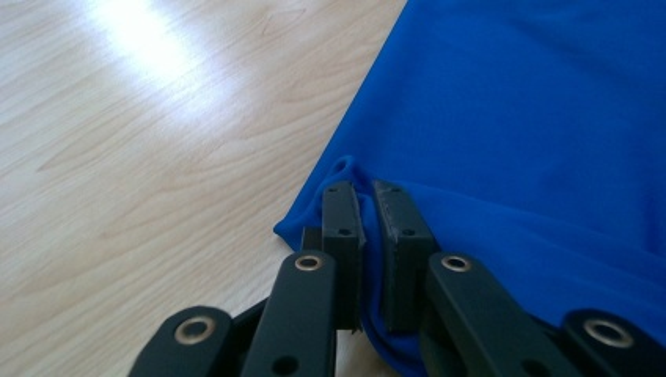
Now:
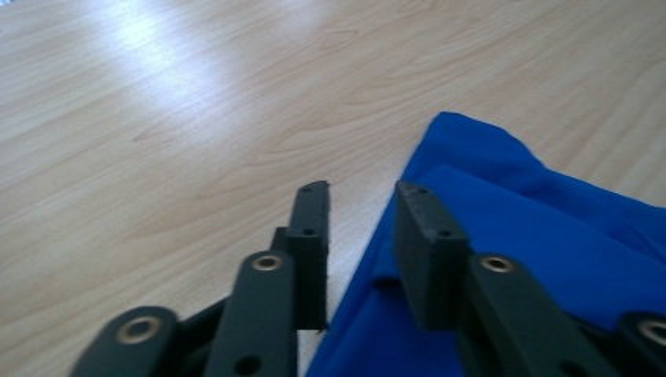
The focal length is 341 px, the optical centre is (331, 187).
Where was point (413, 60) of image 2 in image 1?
[368, 38]
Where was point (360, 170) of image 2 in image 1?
[295, 186]
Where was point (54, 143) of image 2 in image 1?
out of view
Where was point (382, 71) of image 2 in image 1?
[330, 56]
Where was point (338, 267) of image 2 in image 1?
hidden
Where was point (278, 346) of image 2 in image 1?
on the gripper
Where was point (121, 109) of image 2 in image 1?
[33, 131]
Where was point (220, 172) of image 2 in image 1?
[133, 200]
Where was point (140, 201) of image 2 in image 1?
[40, 245]
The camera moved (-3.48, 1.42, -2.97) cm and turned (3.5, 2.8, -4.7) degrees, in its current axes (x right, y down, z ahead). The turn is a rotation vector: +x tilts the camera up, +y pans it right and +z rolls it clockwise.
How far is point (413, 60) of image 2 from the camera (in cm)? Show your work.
In image 1: (368, 38)
Lens distortion: small
With the camera's turn undone = (368, 38) rotated by (-3.5, -2.8, 4.7) degrees = (361, 66)
Shift in x = 361 − 413 = -52 px
Pixels from centre = 361 − 331 = 30 px
Depth = (focal length × move right − pixels from centre × move ahead) / shift = (341 × (-3.48) − 30 × (-2.97)) / (-52) = (-1186.68 − (-89.1)) / (-52) = -1097.58 / (-52) = 21.1 cm
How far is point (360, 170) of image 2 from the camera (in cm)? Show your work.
In image 1: (295, 186)
Lens distortion: small
With the camera's turn undone = (295, 186) rotated by (-3.5, -2.8, 4.7) degrees = (277, 203)
Shift in x = 277 − 360 = -83 px
Pixels from centre = 277 − 331 = -54 px
Depth = (focal length × move right − pixels from centre × move ahead) / shift = (341 × (-3.48) − (-54) × (-2.97)) / (-83) = (-1186.68 − 160.38) / (-83) = -1347.06 / (-83) = 16.2 cm
